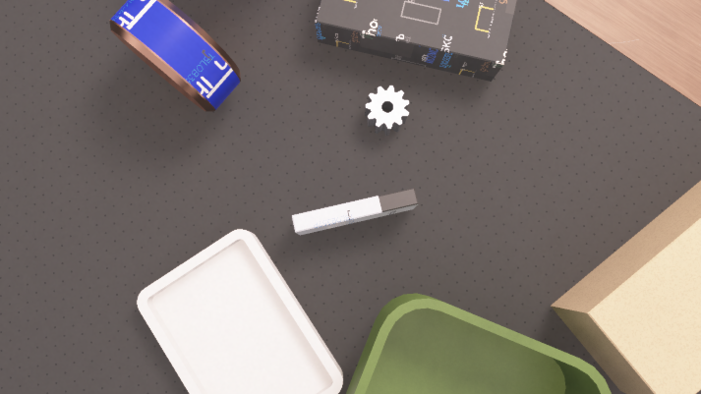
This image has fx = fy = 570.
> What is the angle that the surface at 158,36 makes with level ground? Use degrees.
7
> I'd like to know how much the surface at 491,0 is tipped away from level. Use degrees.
0
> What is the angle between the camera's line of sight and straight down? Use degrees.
7
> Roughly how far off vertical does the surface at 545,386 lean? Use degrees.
90
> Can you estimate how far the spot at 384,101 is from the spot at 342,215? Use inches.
3.4
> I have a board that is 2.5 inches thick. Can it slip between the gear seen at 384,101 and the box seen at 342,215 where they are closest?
No.
